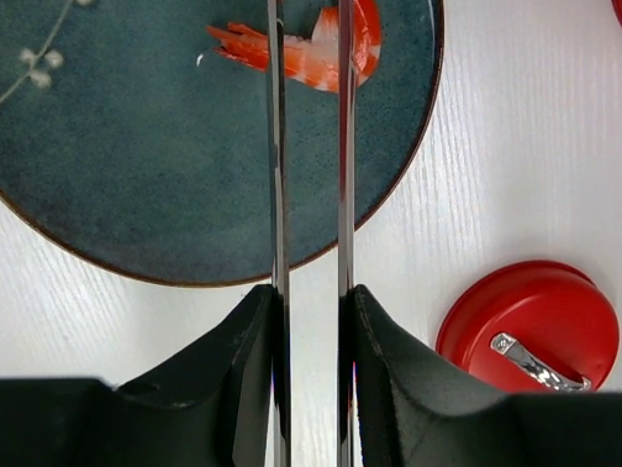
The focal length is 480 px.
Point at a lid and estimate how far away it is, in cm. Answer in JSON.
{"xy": [549, 323], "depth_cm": 27.1}
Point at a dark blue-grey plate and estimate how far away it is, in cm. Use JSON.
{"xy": [132, 158], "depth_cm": 22.6}
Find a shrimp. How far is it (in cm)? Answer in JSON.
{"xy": [310, 59], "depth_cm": 20.7}
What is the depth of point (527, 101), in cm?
24.6
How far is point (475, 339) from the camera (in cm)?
27.1
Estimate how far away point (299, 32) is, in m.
0.207
